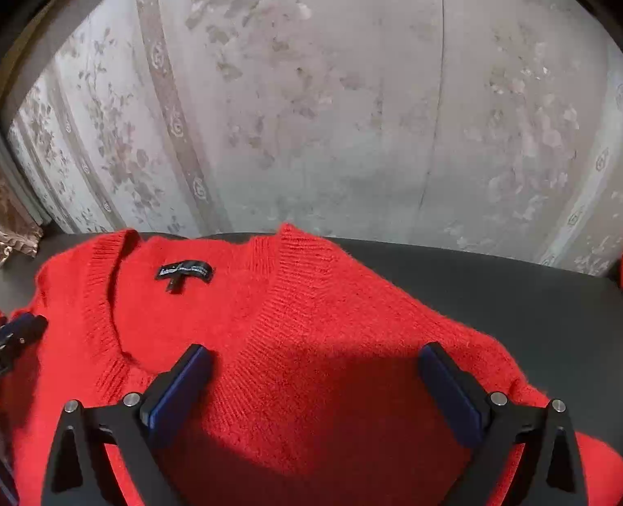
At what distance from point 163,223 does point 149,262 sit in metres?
0.137

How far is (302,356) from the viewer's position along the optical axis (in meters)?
0.116

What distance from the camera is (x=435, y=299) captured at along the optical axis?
0.148 metres

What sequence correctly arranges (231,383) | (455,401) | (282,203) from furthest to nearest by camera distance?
1. (282,203)
2. (231,383)
3. (455,401)

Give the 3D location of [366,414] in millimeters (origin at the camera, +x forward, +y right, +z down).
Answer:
(96, 26, 75)

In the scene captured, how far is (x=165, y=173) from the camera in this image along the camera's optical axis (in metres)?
0.226

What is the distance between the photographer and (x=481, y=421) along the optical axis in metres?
0.052

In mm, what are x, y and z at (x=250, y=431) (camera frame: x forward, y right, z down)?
(90, -28, 81)

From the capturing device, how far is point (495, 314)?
13.4 cm

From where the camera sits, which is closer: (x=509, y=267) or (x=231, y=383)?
(x=231, y=383)

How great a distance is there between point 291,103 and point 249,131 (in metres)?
0.045

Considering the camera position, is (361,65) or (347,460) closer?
(347,460)

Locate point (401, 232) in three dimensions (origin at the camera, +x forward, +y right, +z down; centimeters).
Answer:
(24.0, 9.1, -2.1)

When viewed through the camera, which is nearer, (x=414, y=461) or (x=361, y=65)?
(x=414, y=461)

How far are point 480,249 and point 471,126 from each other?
5.49 inches

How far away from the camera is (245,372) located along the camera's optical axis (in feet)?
0.364

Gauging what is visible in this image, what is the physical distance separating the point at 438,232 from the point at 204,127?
243 mm

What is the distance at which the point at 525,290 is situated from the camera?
142 mm

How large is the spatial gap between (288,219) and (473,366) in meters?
0.209

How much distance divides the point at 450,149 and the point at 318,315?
0.538 feet

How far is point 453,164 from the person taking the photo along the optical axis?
175 mm

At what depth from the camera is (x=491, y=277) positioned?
154 millimetres

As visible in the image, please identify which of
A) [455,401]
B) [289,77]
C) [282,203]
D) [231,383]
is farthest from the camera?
[282,203]
